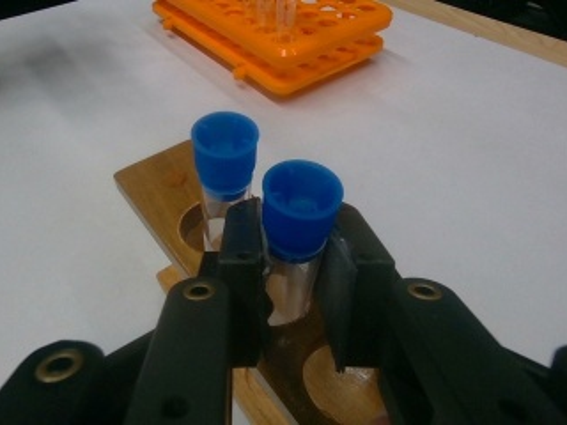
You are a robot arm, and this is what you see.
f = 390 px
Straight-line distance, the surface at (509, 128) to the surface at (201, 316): 0.307 meters.
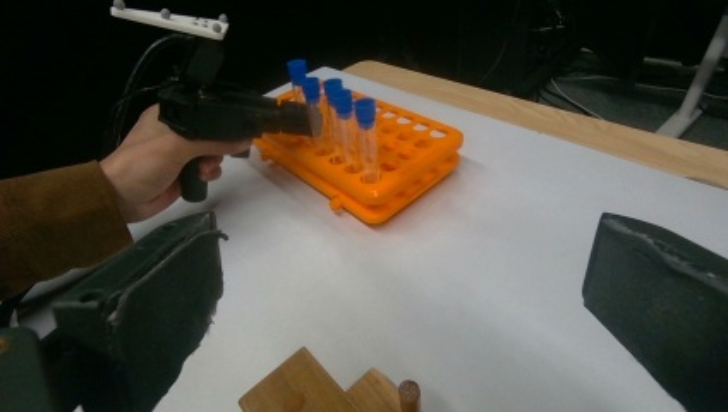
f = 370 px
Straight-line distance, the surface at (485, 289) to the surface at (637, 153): 0.264 meters.
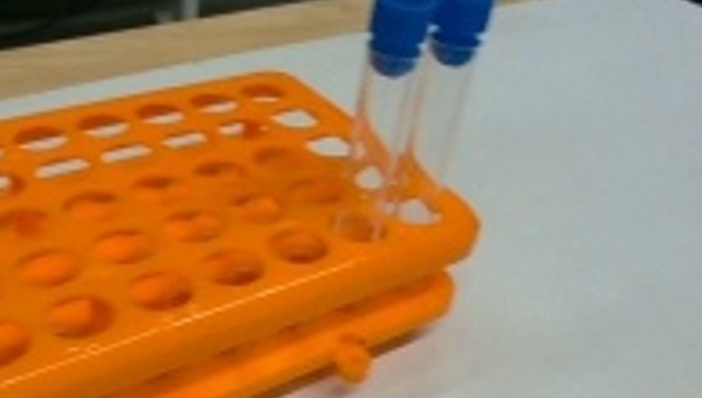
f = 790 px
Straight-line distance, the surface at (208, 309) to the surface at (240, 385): 0.031 meters.
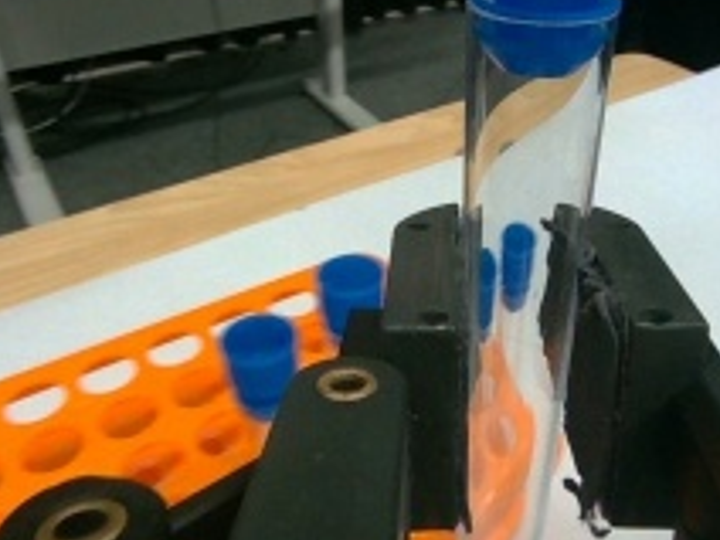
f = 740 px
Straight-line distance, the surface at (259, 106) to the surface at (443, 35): 0.743 meters.
